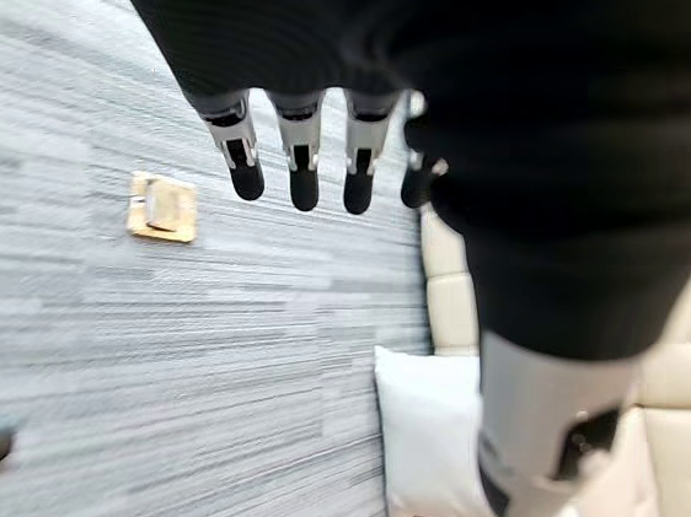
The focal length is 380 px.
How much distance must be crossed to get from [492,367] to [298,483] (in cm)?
81.6

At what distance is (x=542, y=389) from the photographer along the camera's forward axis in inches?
2.38

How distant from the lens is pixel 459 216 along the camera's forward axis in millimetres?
66

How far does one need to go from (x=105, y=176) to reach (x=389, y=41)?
2.229ft

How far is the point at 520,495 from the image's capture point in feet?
0.312

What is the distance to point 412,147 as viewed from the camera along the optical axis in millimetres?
74

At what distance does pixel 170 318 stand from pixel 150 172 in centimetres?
24.8

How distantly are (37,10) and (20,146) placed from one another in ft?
0.723

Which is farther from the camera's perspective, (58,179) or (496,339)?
(58,179)

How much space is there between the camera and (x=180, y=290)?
0.669 metres

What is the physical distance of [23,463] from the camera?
1.639 ft

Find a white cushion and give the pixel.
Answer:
(432,437)

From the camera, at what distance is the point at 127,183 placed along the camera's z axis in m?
0.637

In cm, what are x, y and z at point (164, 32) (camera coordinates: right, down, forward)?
(-3.5, -4.3, 7.6)

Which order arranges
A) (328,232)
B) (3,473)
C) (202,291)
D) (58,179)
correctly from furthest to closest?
(328,232) → (202,291) → (58,179) → (3,473)

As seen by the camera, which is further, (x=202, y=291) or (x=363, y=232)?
(x=363, y=232)

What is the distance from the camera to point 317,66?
8.3 centimetres

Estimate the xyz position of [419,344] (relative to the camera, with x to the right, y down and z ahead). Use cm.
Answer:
(21.2, 24.7, 108.3)
